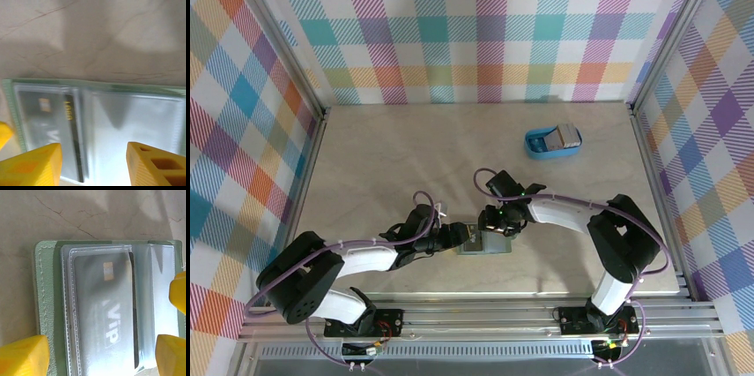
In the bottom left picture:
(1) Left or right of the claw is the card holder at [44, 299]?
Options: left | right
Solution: left
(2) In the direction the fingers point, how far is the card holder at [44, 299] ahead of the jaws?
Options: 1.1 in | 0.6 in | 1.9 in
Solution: 0.6 in
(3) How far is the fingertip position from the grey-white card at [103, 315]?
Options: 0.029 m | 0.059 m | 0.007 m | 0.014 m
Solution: 0.029 m
